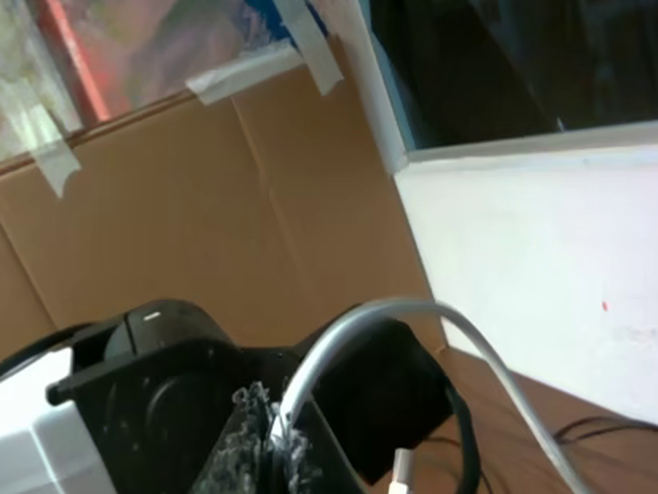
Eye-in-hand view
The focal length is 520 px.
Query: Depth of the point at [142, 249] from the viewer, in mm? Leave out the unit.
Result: 756
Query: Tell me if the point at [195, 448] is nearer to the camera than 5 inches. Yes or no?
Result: no
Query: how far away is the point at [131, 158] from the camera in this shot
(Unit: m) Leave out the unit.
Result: 0.738
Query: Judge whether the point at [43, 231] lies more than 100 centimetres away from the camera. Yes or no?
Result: no
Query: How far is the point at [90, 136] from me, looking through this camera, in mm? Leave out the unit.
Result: 709
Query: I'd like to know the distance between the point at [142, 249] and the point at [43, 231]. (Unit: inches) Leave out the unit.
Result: 5.6
